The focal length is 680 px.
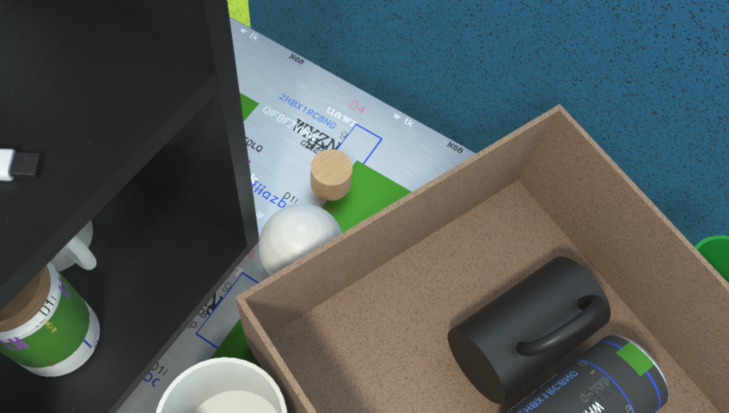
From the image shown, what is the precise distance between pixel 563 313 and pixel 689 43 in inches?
17.91

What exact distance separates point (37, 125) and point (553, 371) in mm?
434

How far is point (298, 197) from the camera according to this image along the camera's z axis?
24.64 inches

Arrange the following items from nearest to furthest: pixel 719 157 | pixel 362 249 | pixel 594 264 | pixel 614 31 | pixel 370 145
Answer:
pixel 362 249
pixel 594 264
pixel 370 145
pixel 614 31
pixel 719 157

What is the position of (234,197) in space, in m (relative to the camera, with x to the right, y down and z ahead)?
(-0.097, -0.007, 0.507)

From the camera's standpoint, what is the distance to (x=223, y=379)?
0.502m

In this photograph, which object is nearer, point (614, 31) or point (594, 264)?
point (594, 264)

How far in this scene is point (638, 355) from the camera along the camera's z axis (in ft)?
1.685

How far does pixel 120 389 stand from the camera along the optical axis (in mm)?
521

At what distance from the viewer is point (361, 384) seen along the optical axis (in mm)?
551

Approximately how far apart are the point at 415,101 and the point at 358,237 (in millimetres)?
722

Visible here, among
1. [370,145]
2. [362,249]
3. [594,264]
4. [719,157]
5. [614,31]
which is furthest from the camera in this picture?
[719,157]

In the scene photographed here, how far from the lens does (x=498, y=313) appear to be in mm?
523

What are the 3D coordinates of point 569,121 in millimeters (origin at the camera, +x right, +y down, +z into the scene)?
(164, -68, 543)

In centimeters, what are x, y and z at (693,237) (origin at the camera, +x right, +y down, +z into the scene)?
(51.6, 4.8, 106.1)

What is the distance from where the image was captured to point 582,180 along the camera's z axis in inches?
22.30

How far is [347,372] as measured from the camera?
554 mm

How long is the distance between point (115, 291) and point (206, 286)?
0.241 ft

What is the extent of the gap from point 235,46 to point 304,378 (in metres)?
0.349

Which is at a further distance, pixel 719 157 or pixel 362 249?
pixel 719 157

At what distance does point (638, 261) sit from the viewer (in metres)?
0.557

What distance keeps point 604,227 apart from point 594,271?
59 mm

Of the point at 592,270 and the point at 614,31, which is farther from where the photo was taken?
the point at 614,31
